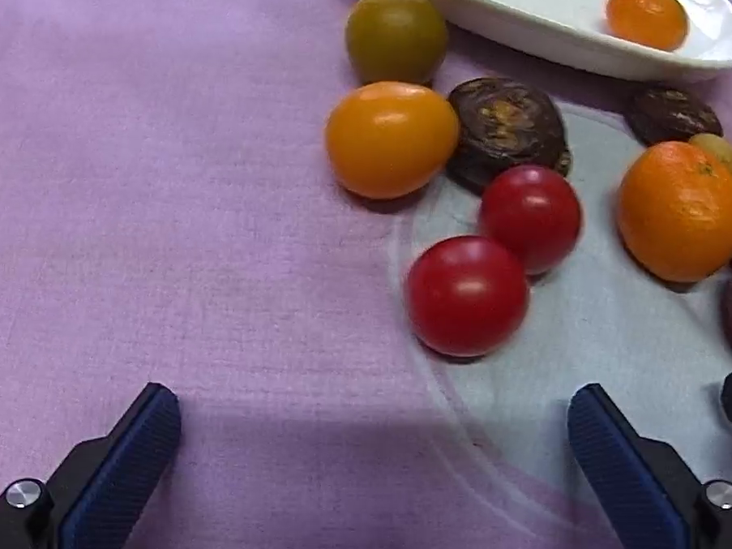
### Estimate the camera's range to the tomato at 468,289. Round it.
4 inches

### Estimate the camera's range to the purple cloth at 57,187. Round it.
6 inches

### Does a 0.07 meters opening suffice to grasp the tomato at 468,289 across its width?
yes

